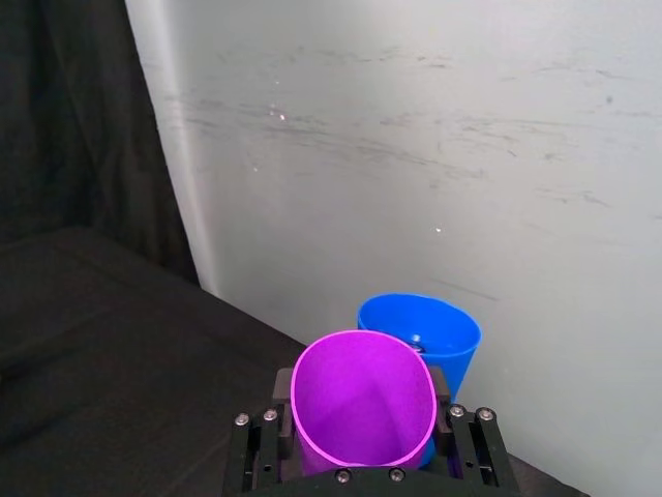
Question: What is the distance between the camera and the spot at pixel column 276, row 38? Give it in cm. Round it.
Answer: ~68 cm

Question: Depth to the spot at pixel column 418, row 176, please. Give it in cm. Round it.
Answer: ~62 cm

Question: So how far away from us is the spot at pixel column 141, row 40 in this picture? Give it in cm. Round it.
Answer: ~82 cm

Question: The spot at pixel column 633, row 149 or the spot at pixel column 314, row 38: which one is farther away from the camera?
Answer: the spot at pixel column 314, row 38

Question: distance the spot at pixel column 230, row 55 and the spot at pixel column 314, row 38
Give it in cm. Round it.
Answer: ~21 cm

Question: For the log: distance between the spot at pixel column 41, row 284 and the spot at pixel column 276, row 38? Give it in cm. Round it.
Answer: ~53 cm

